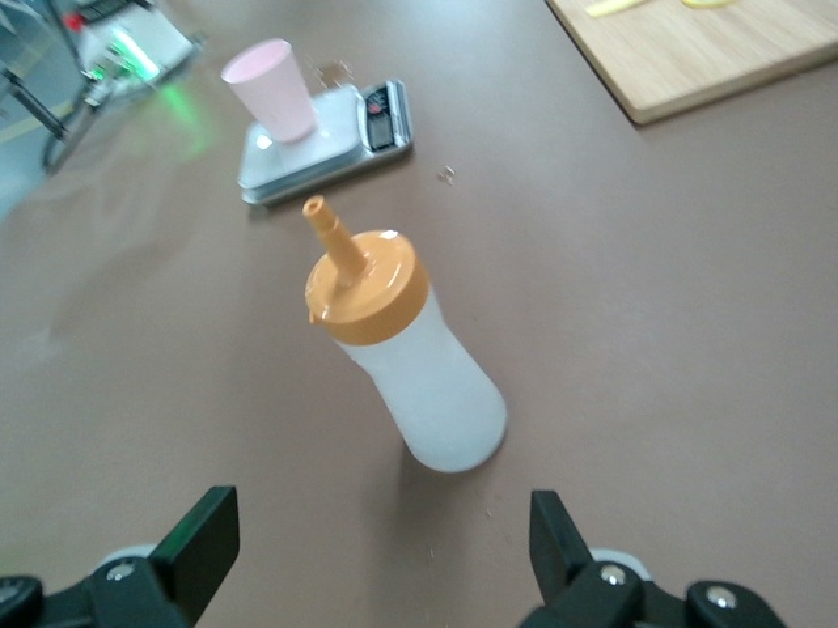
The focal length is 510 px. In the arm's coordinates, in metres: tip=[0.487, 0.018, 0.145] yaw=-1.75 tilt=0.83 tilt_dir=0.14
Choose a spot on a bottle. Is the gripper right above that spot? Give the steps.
Bottle: at (371, 295)
Spot straight below the gripper: (493, 582)
Offset right in the picture ≈ -0.005 m
Offset up in the picture ≈ 0.080 m
Picture right, in the arm's axes = (cos(yaw), sin(yaw)) = (cos(-1.75), sin(-1.75)) = (-0.178, -0.984)
Picture up, in the arm's axes = (-sin(yaw), cos(yaw)) = (0.984, -0.178)
Move = offset right · picture right + offset up · picture up = -0.005 · (-0.178, -0.984) + 0.080 · (0.984, -0.178) = (0.080, -0.009) m
Goal = tip + move = (0.487, 0.018) + (0.080, -0.009) = (0.567, 0.009) m
Distance to move = √(0.080² + (-0.009)²) = 0.081 m
Lined up (within 0.02 m)? 0.081 ≥ 0.02, so no
